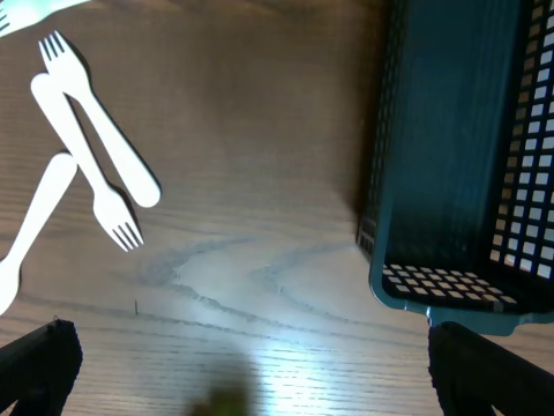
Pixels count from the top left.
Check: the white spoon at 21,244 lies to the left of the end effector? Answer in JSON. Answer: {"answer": true}
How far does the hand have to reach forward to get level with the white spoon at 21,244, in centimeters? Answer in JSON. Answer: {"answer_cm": 20.1}
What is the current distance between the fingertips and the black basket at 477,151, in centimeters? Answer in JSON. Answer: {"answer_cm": 29.4}
